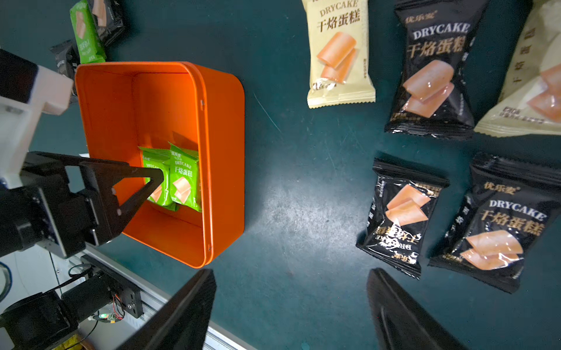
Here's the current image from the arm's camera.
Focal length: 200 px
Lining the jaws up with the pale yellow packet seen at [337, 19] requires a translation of 0.035 m right and 0.117 m up.
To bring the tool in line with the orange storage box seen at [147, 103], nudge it left.
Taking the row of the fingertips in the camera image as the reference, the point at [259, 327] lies below it.
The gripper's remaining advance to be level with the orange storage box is 0.219 m.
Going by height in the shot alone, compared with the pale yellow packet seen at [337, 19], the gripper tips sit lower.
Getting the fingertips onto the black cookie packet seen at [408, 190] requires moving 0.090 m right, 0.008 m up and 0.068 m forward.
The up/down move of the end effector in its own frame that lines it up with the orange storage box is 0.045 m up.
